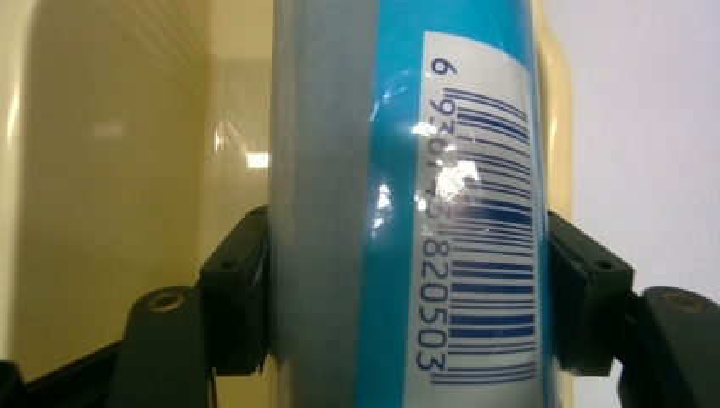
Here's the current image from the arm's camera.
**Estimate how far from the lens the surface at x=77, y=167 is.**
About 0.143 m.

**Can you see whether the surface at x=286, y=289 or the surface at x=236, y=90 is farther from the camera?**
The surface at x=236, y=90.

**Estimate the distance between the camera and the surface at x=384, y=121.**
About 0.065 m.

